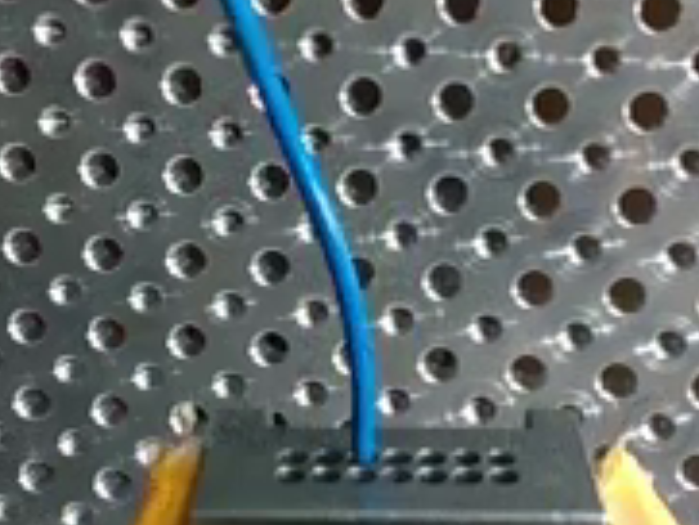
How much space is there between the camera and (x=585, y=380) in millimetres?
259

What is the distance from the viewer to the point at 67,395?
0.939 feet

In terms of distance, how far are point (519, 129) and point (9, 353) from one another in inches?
5.32

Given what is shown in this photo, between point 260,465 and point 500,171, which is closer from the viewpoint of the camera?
point 260,465

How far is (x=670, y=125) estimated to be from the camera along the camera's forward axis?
241 mm

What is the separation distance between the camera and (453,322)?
26.2 centimetres

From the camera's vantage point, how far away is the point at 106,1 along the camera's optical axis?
0.26m

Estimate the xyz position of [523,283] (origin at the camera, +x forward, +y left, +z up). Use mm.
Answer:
(260, -39, -5)

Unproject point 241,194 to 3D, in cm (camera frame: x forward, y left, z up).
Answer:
(26.4, 2.4, 1.5)

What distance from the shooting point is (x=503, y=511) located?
0.11 meters

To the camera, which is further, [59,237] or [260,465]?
[59,237]

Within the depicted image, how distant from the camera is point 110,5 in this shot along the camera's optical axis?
0.26m

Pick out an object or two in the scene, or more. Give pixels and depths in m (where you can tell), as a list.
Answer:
- blue cable [295,148]
- grey connector [399,488]: 0.119 m

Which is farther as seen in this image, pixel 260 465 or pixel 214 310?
pixel 214 310

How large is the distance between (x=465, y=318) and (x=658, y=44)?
2.81 inches

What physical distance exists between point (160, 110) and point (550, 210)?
89 millimetres

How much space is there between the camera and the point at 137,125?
0.874 ft

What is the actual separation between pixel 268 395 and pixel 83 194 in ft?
0.21
